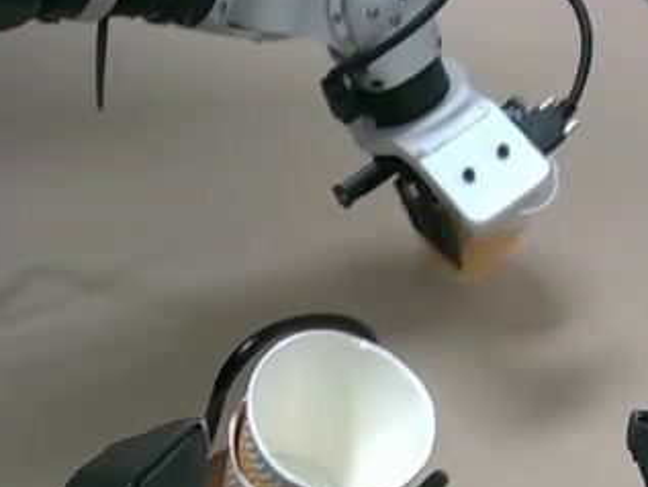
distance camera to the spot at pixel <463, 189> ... 374 mm
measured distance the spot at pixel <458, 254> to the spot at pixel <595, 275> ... 162 mm
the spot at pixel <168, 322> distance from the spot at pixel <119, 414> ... 62 mm
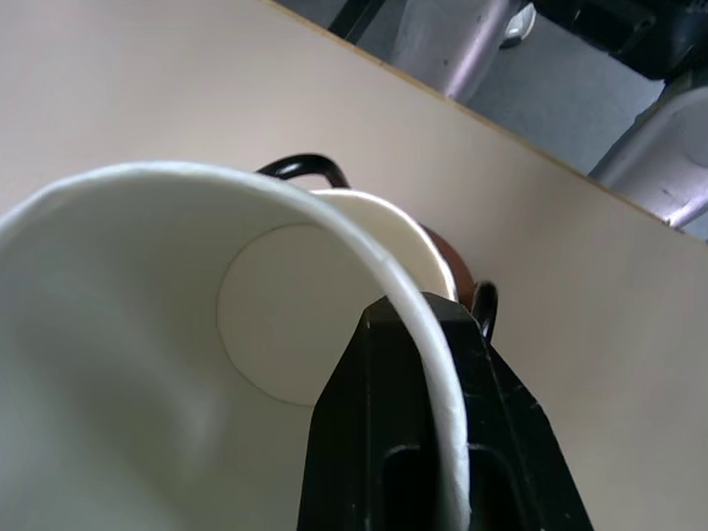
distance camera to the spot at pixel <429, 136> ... 262 mm
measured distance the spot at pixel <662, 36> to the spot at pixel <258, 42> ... 296 mm
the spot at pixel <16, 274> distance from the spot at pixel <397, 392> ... 52 mm
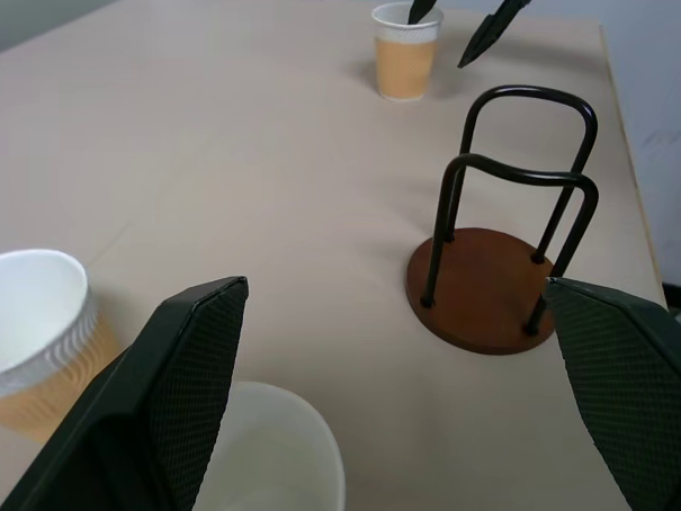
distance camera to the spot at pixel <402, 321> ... 282 mm
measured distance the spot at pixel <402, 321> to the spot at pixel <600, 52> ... 497 mm
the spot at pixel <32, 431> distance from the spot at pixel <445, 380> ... 205 mm
